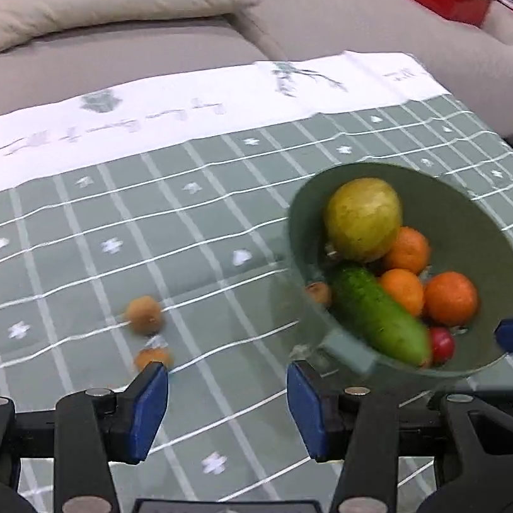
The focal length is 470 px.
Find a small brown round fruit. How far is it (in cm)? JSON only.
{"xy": [145, 318], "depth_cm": 33.4}
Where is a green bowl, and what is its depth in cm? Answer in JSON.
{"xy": [467, 241], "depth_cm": 36.8}
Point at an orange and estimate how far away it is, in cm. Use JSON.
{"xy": [450, 295], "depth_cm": 34.5}
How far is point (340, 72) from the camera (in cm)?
65.9
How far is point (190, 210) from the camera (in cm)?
43.2
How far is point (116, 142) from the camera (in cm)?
49.6
